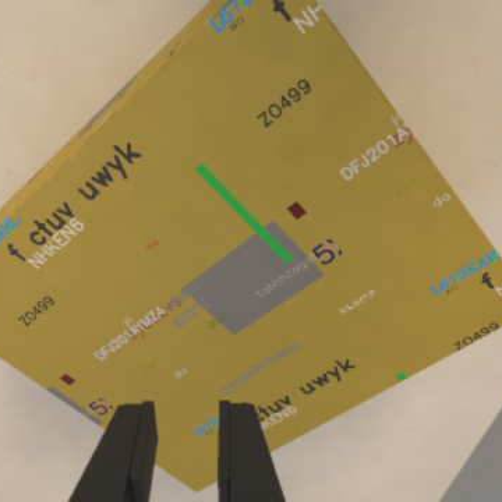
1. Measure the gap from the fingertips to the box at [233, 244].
8.0 cm.
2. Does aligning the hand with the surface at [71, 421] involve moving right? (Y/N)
N.
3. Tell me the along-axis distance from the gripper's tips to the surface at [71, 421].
16.9 cm.
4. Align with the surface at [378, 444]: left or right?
Right.
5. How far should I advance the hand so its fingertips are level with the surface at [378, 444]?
16.7 cm.
